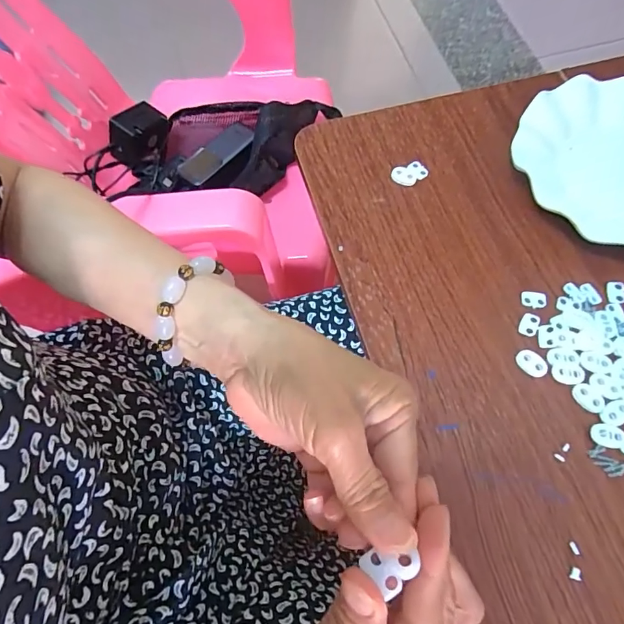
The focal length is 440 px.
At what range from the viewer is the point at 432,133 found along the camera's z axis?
1.401ft

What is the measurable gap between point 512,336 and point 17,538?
332 mm

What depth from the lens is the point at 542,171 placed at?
15.36 inches

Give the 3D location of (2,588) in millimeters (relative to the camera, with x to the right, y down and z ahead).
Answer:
(-123, 110, 175)

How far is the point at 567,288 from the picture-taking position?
0.356 m

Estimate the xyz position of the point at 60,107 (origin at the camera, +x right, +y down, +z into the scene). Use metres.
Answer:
(-0.341, -0.277, 0.595)

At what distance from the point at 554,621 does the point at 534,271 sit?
24.7cm

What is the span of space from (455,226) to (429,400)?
0.156 meters

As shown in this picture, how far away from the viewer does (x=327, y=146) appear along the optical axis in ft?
1.350

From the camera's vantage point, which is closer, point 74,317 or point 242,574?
point 242,574

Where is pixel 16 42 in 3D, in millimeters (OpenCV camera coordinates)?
(-367, -334, 545)

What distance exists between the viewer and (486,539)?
0.292 metres

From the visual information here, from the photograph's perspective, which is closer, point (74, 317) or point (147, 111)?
point (74, 317)

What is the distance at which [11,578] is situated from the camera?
0.588 ft

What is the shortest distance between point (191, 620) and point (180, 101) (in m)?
0.766

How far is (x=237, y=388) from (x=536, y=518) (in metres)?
0.230

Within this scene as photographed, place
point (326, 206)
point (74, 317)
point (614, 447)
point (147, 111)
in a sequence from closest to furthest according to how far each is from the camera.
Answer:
point (614, 447)
point (326, 206)
point (74, 317)
point (147, 111)

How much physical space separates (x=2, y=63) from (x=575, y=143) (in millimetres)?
646

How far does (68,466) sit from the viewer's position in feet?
0.755

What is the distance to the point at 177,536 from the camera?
0.381 m

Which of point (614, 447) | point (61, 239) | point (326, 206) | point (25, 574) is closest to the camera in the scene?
point (25, 574)

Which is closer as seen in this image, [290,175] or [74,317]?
[74,317]

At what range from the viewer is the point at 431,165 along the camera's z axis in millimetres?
413
